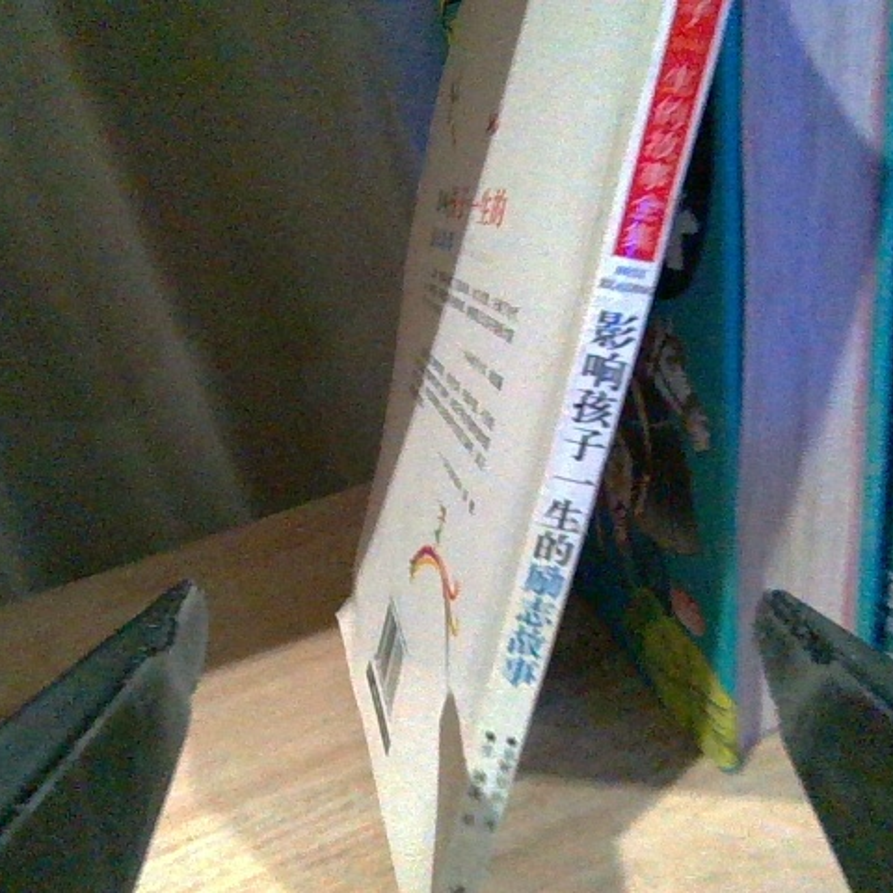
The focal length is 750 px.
Q1. Give the pixel coordinates of a teal book. Don't guess: give 'absent' if it isn't shown.
A1. [689, 467]

Q2. Would the gripper still be short of the paperback located at [531, 467] after advancing 3.9 cm in the direction it points? Don't guess: give 'absent' if it isn't shown.
A2. No.

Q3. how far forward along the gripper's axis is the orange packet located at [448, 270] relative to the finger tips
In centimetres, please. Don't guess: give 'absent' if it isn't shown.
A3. absent

